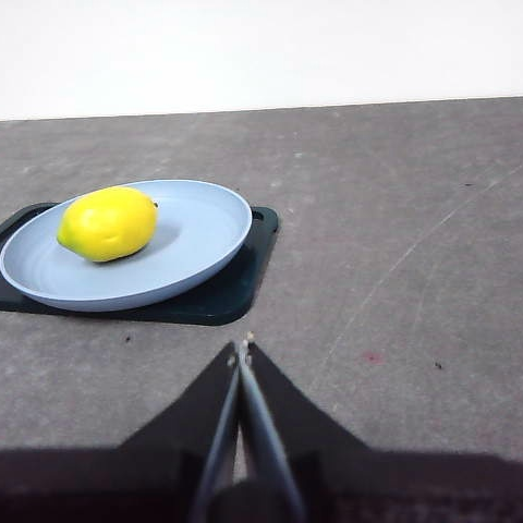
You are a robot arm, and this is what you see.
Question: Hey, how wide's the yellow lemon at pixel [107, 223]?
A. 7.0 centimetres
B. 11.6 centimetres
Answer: A

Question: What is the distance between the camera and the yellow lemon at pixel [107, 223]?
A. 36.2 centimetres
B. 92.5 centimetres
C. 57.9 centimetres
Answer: A

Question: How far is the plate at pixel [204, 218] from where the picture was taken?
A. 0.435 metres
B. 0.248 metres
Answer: A

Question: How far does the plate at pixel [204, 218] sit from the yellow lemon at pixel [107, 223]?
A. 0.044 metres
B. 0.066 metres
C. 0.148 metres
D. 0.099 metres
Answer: D

